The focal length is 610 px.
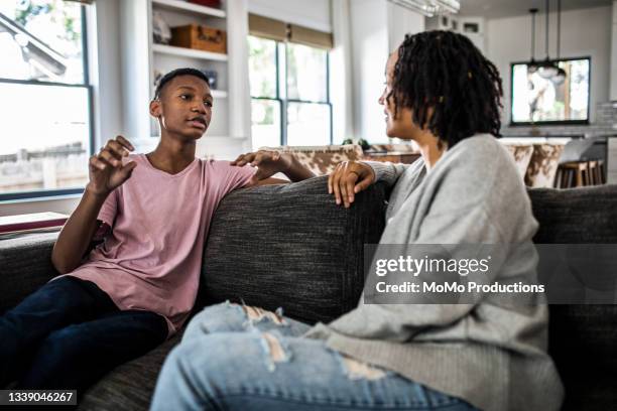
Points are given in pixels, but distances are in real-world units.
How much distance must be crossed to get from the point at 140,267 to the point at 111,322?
26 cm

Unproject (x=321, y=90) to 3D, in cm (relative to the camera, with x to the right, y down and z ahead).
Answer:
(17, -152, 808)

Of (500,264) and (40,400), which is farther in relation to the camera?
(40,400)

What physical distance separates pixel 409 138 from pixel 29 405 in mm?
1006

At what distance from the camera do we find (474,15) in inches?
397

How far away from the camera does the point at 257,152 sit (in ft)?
6.38

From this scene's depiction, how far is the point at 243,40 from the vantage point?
595 centimetres

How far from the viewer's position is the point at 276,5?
6.98 m

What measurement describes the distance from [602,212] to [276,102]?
608 centimetres

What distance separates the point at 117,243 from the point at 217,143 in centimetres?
375

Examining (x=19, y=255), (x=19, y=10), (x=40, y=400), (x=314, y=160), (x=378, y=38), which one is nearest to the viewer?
(x=40, y=400)

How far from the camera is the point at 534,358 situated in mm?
1078

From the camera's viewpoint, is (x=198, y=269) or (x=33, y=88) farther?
(x=33, y=88)

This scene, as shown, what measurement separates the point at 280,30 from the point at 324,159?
3.92m

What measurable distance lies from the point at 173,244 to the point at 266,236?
28cm

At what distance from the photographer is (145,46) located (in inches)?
195

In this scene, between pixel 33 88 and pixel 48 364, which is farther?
pixel 33 88

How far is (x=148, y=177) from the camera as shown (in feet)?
6.06

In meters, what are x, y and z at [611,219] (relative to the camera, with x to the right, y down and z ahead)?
(0.69, 0.03, 1.39)

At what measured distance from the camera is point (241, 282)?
1.78 meters

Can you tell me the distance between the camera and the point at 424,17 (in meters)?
9.47

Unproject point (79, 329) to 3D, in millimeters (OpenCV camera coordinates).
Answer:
(-534, 290, 1432)

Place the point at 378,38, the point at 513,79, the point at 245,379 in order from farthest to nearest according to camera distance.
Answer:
the point at 513,79
the point at 378,38
the point at 245,379
